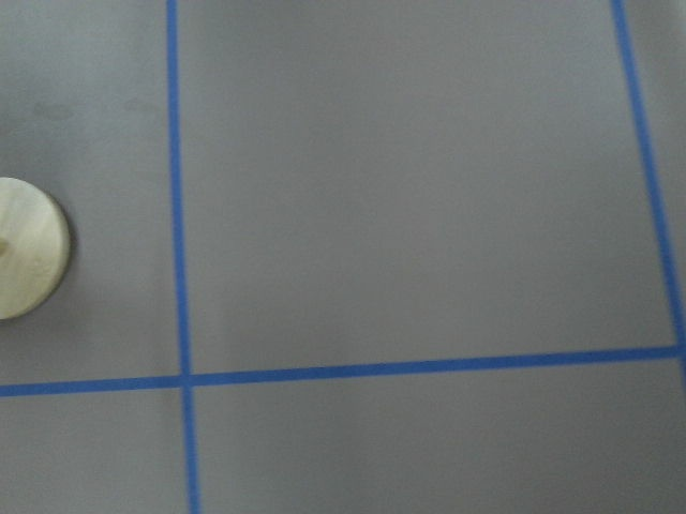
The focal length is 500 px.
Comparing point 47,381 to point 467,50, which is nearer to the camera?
point 467,50

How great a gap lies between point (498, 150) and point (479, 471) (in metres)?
0.231

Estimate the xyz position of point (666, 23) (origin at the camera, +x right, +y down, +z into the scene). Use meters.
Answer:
(0.229, -0.169, 0.351)

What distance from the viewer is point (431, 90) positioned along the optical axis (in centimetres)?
37.0

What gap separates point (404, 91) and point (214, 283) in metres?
0.204

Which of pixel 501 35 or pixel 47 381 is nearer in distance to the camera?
pixel 501 35

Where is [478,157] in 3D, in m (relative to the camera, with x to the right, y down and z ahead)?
(0.098, -0.075, 0.364)

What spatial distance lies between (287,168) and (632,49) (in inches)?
10.34

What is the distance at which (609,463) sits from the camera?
0.343m

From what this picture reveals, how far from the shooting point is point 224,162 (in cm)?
38.4

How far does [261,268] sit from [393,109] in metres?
0.156

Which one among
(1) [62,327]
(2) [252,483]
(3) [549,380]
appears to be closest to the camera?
(3) [549,380]

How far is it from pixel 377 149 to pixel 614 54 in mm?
181

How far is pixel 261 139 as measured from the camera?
382mm

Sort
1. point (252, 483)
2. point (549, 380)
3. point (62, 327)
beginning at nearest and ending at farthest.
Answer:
1. point (549, 380)
2. point (252, 483)
3. point (62, 327)

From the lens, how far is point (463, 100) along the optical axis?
1.204 ft

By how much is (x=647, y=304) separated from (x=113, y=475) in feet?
1.362

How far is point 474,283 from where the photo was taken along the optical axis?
0.360 metres

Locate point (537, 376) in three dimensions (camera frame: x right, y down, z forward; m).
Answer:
(0.137, 0.082, 0.352)

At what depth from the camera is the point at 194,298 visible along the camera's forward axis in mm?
384

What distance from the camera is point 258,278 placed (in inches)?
14.91

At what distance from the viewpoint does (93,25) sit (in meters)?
0.406

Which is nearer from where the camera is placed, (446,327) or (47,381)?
(446,327)
